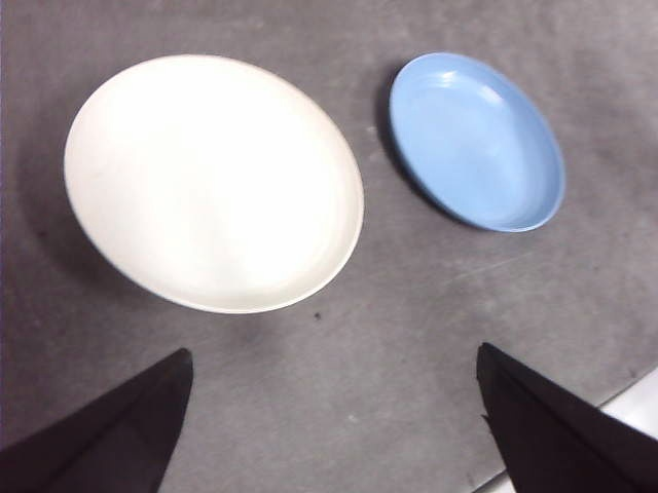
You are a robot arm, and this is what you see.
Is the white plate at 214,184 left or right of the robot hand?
left

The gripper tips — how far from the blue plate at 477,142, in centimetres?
40.5cm

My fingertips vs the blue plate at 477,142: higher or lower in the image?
lower

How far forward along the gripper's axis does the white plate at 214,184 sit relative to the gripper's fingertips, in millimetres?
231mm

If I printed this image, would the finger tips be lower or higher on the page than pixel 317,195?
lower

